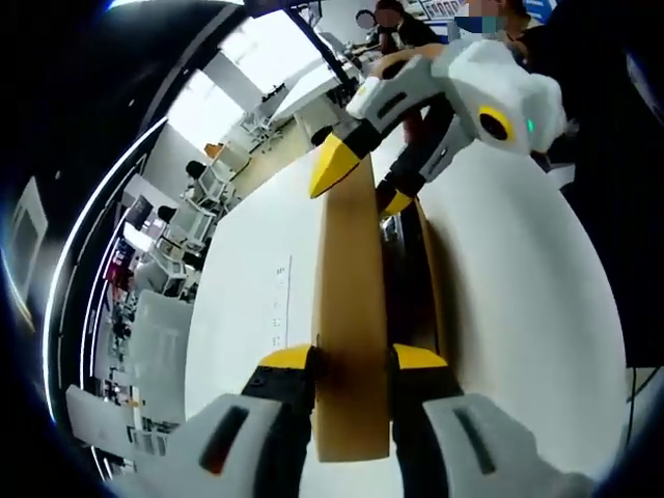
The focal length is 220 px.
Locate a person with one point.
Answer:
(415, 21)

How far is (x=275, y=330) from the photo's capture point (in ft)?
1.390

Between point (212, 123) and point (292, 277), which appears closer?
point (292, 277)

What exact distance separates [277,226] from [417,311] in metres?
0.496

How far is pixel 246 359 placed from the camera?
0.430 m

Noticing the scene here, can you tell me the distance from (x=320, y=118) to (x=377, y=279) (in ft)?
8.970

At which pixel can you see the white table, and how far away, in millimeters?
[519, 311], 212 millimeters

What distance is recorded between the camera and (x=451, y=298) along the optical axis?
10.89 inches

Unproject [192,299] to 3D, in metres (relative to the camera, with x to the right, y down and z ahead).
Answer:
(-2.007, 0.622, 2.257)

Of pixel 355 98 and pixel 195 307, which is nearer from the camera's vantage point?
pixel 355 98

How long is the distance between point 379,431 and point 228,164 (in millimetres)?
4790

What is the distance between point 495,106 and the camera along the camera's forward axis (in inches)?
3.21

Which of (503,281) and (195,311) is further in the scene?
(195,311)

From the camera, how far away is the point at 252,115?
345.0 centimetres

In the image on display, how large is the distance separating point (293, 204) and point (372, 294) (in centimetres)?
54.7

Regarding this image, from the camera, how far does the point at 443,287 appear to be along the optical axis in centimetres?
29.0

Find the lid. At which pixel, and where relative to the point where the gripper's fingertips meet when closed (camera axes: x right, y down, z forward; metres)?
(350, 311), offset (0.004, -0.016, -0.001)

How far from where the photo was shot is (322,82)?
1.546 meters

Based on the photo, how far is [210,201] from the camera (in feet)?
8.800

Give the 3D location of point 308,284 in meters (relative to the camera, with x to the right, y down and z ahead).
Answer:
(-0.078, 0.068, 0.434)
